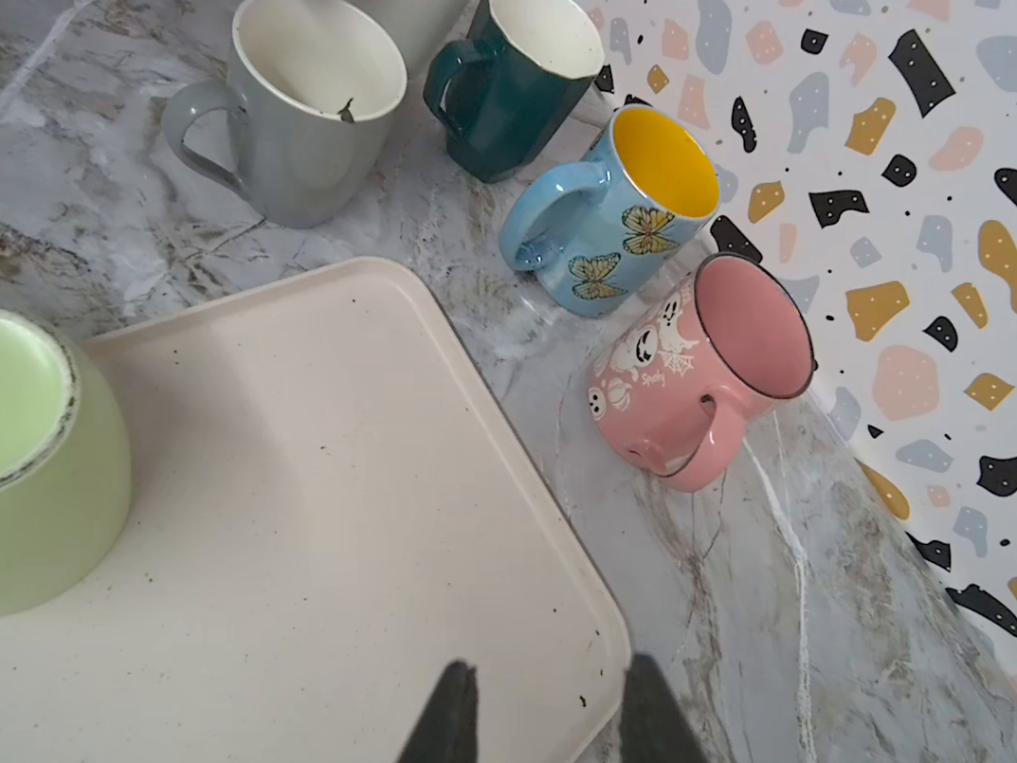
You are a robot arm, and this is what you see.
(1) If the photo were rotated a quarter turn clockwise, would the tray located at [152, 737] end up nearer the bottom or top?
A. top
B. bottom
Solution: A
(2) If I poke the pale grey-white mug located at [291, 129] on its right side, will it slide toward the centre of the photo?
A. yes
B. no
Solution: B
